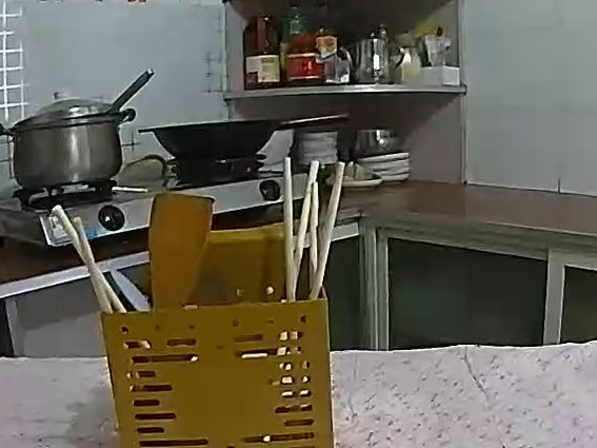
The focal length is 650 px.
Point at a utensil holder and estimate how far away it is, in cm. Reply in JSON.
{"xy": [220, 393], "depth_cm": 42.9}
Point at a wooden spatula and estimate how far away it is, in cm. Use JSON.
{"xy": [179, 227], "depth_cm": 46.5}
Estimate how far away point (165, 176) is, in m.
1.71
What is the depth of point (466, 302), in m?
1.54
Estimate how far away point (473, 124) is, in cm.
200.0
